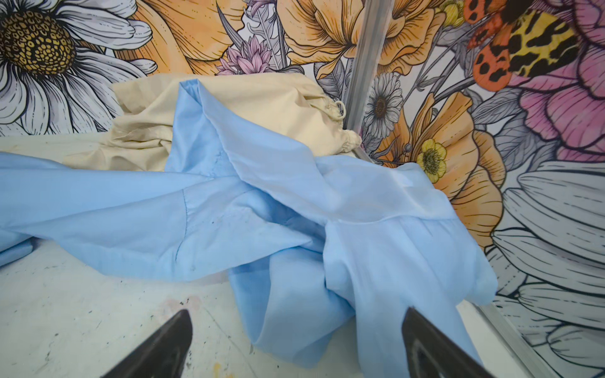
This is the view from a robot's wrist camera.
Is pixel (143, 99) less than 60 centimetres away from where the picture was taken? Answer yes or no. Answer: yes
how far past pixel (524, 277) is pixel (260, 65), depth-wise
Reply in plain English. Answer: Looks like 18.3 centimetres.
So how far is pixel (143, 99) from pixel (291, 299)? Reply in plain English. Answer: Roughly 40.9 centimetres.
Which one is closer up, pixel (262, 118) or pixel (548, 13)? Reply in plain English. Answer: Should be pixel (548, 13).
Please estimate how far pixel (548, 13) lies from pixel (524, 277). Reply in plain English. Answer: ~25.6 centimetres
